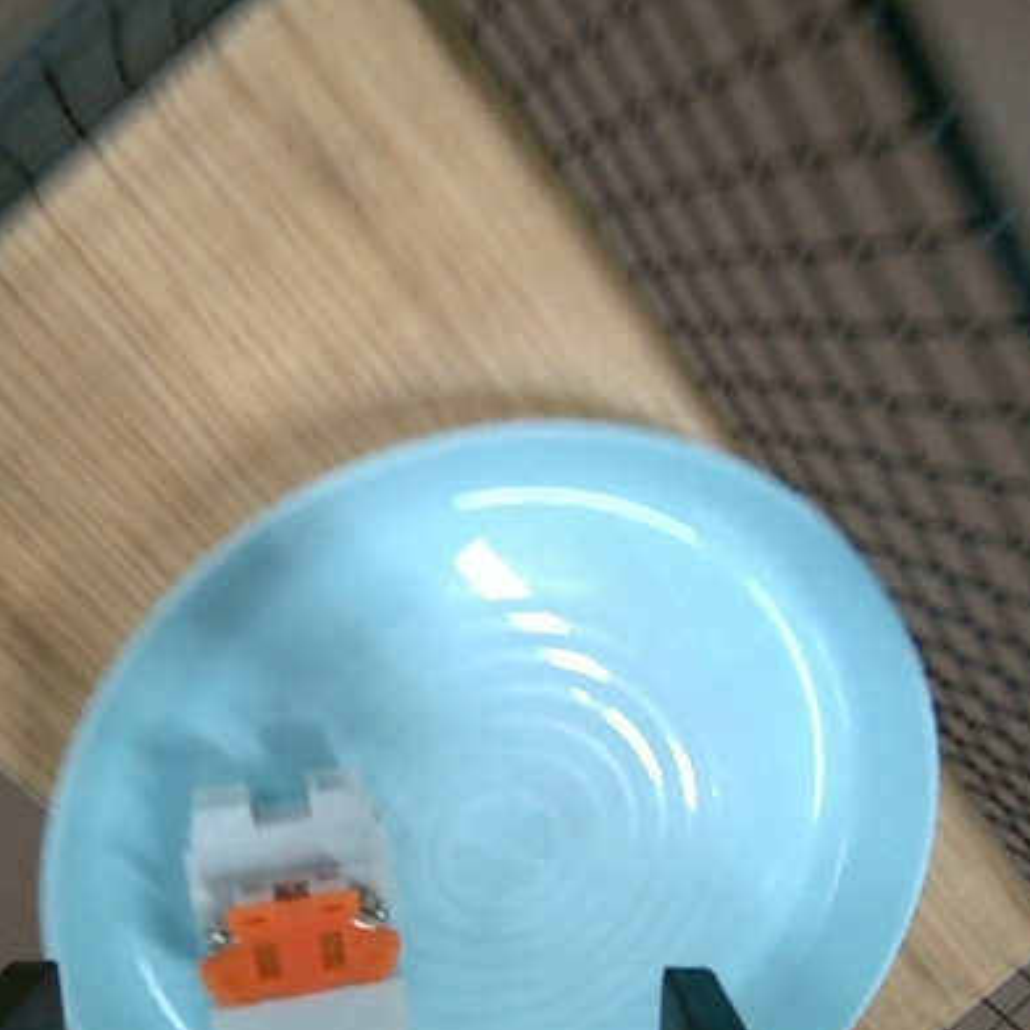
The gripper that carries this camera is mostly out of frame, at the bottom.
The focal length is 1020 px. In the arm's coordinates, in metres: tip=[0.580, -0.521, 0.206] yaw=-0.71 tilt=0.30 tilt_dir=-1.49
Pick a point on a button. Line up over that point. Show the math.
Button: pixel (295, 957)
Going straight down, the gripper lands at: (350, 977)
Gap right in the image ≈ -0.009 m
Gap up in the image ≈ 0.006 m
Image right, in the arm's axes = (cos(yaw), sin(yaw)) = (cos(-0.71), sin(-0.71)) = (0.758, -0.652)
Image up, in the arm's axes = (-sin(yaw), cos(yaw)) = (0.652, 0.758)
Move = gap right × image right + gap up × image up = -0.009 × (0.758, -0.652) + 0.006 × (0.652, 0.758) = (-0.003, 0.010) m
Goal = tip + move = (0.580, -0.521) + (-0.003, 0.010) = (0.577, -0.511) m
Distance to move = √((-0.003)² + 0.010²) = 0.010 m
Already lined up (within 0.02 m)? 0.010 < 0.02, so yes
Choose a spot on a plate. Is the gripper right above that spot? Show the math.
Plate: pixel (629, 760)
Going straight down, the gripper lands at: (350, 977)
Gap right in the image ≈ 0.066 m
Gap up in the image ≈ 0.018 m
Image right, in the arm's axes = (cos(yaw), sin(yaw)) = (cos(-0.71), sin(-0.71)) = (0.758, -0.652)
Image up, in the arm's axes = (-sin(yaw), cos(yaw)) = (0.652, 0.758)
Move = gap right × image right + gap up × image up = 0.066 × (0.758, -0.652) + 0.018 × (0.652, 0.758) = (0.062, -0.029) m
Goal = tip + move = (0.580, -0.521) + (0.062, -0.029) = (0.642, -0.550) m
Distance to move = √(0.062² + (-0.029)²) = 0.068 m
Lined up (within 0.02 m)? 0.068 ≥ 0.02, so no
